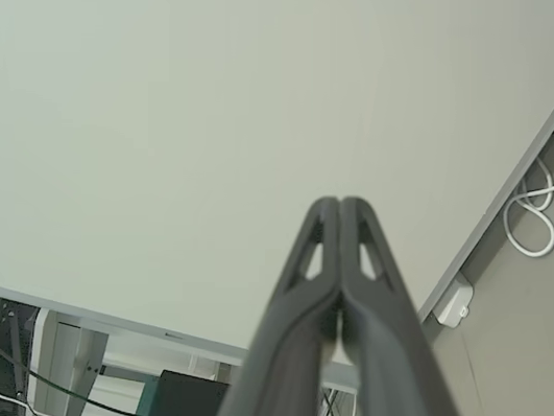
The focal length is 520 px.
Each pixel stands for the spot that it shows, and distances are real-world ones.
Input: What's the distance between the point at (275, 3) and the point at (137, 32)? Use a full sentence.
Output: The point at (137, 32) lies at a distance from the point at (275, 3) of about 18.7 cm.
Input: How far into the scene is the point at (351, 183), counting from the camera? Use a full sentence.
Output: Looking through the camera, the point at (351, 183) is about 79.1 cm away.
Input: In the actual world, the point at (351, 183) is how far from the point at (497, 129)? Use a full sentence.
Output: The straight-line distance between the point at (351, 183) and the point at (497, 129) is 23.8 cm.
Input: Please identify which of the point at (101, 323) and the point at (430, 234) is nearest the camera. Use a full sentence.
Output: Of the point at (101, 323) and the point at (430, 234), the shallower in depth is the point at (430, 234).
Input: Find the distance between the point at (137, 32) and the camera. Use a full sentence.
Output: Looking through the camera, the point at (137, 32) is about 68.6 cm away.
